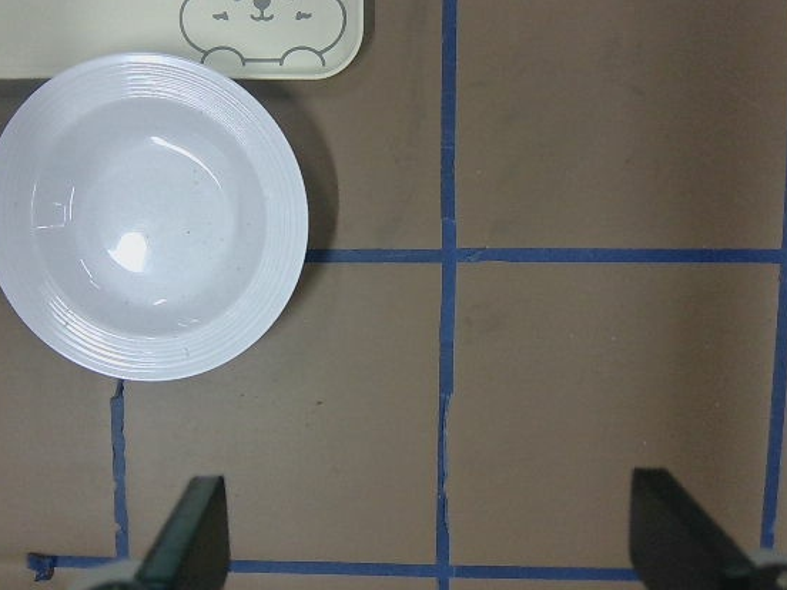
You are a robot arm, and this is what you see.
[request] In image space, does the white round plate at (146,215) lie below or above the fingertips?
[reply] Above
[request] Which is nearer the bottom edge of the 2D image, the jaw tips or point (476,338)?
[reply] The jaw tips
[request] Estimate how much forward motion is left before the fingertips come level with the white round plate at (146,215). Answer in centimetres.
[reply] 32.1 cm
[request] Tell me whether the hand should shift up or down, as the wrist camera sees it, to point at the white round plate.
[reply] Up
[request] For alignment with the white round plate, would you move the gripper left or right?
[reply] Left
